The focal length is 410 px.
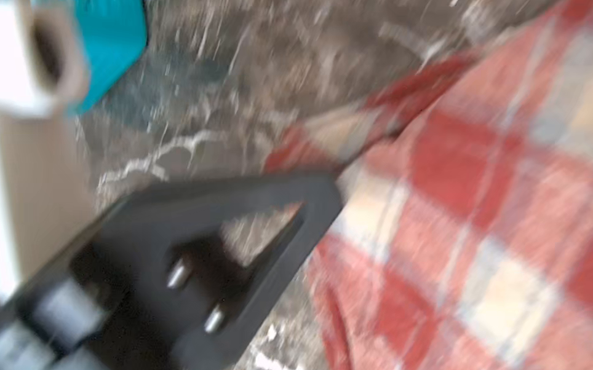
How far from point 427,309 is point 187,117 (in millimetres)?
316

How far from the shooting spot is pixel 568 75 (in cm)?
14.7

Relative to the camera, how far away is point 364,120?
23.7 cm

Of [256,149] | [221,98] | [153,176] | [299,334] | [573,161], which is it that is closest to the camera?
[573,161]

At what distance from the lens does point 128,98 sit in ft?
1.768

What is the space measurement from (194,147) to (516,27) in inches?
12.62

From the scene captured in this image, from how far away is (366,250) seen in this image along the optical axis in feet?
0.748

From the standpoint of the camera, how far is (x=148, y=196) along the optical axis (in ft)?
0.585

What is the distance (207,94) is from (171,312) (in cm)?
28.2

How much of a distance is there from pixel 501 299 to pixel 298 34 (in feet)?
0.751

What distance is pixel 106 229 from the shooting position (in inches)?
6.03

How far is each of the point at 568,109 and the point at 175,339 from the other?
0.172m

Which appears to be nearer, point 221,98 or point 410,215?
point 410,215

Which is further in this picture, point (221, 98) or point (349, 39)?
point (221, 98)

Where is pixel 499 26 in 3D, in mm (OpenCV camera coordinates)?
(106, -78, 200)

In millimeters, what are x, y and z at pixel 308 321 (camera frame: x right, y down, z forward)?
(12, 99, 320)

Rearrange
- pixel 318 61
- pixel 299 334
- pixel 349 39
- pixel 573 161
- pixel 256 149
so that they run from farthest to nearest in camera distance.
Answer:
pixel 256 149
pixel 299 334
pixel 318 61
pixel 349 39
pixel 573 161

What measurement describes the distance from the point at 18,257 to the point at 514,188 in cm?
18.2

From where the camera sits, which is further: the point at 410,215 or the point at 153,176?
the point at 153,176

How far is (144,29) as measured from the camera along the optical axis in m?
0.492

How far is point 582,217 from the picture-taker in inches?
5.62

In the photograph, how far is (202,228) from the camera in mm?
156

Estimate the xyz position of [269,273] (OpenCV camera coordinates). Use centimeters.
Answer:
(-0.9, 3.2, 16.5)
